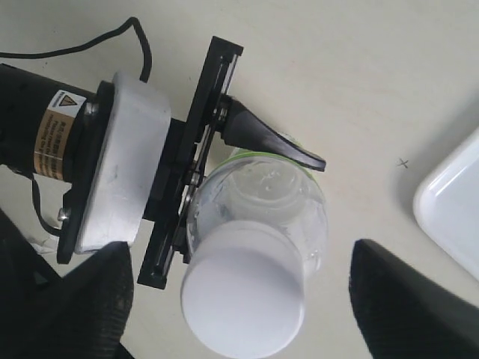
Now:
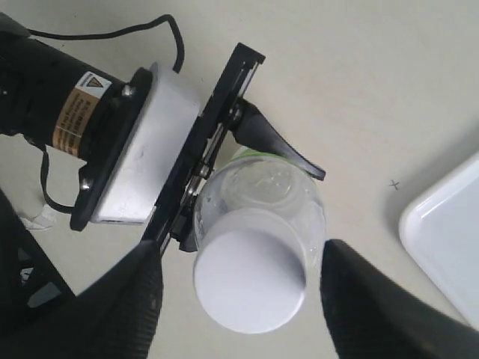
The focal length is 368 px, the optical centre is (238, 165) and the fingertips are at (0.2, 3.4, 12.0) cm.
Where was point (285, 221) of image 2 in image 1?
[278, 232]
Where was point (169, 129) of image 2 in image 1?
[141, 143]
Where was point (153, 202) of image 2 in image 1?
[138, 223]
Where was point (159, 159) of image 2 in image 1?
[136, 177]
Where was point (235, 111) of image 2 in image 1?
[219, 111]
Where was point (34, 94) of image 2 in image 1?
[7, 122]
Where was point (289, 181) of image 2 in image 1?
[288, 177]
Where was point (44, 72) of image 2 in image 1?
[14, 98]
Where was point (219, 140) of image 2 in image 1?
[207, 144]
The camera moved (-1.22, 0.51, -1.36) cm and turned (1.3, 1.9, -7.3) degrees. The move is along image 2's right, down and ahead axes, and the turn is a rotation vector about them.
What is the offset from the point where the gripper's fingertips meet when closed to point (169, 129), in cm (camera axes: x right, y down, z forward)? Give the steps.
Same point in image 1: (141, 143)
Lens distortion: small
Without the rotation = (141, 143) rotated by (-1.3, -1.9, 7.3) degrees = (131, 138)
Disparity in x = 131 − 169 = -38 px
Pixels from centre = 131 − 238 = -107 px
Depth = (focal length × move right − pixels from centre × move ahead) ÷ disparity = (368 × (-1.22) − (-107) × (-1.36)) ÷ (-38) = (-448.96 − 145.52) ÷ (-38) = -594.48 ÷ (-38) = 15.6 cm
Right of the camera = (x − centre x) × depth ÷ focal length = (169 − 238) × 15.6 ÷ 368 = -2.9 cm
Down from the camera = (y − centre y) × depth ÷ focal length = (129 − 165) × 15.6 ÷ 368 = -1.5 cm
Offset = (right, down, depth) − fingertips = (-2.9, -1.5, 15.6) − (0.2, 3.4, 12.0) = (-3.1, -4.9, 3.6) cm
Between the fingers? no
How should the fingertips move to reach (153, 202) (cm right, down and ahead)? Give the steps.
Same point in image 1: (138, 223)
Lens distortion: small
Without the rotation = (138, 223) rotated by (-1.3, -1.9, 7.3) degrees = (117, 218)
Disparity in x = 117 − 153 = -36 px
Pixels from centre = 117 − 238 = -121 px
Depth = (focal length × move right − pixels from centre × move ahead) ÷ disparity = (368 × (-1.22) − (-121) × (-1.36)) ÷ (-36) = (-448.96 − 164.56) ÷ (-36) = -613.52 ÷ (-36) = 17.0 cm
Right of the camera = (x − centre x) × depth ÷ focal length = (153 − 238) × 17.0 ÷ 368 = -3.9 cm
Down from the camera = (y − centre y) × depth ÷ focal length = (202 − 165) × 17.0 ÷ 368 = 1.7 cm
Offset = (right, down, depth) − fingertips = (-3.9, 1.7, 17.0) − (0.2, 3.4, 12.0) = (-4.1, -1.7, 5.0) cm
Between the fingers? no
